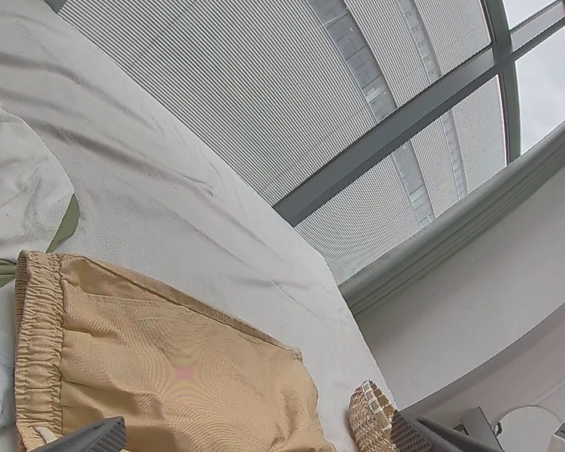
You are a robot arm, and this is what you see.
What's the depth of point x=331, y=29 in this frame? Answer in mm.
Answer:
Somewhere near 1118 mm.
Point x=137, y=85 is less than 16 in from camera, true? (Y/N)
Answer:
N
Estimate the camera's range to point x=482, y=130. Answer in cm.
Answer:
159.5 cm, roughly.
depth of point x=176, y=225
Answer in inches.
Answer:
Depth: 18.3 in.
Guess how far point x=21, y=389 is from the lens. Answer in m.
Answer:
It's roughly 0.111 m from the lens.
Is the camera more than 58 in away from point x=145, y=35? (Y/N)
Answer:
N
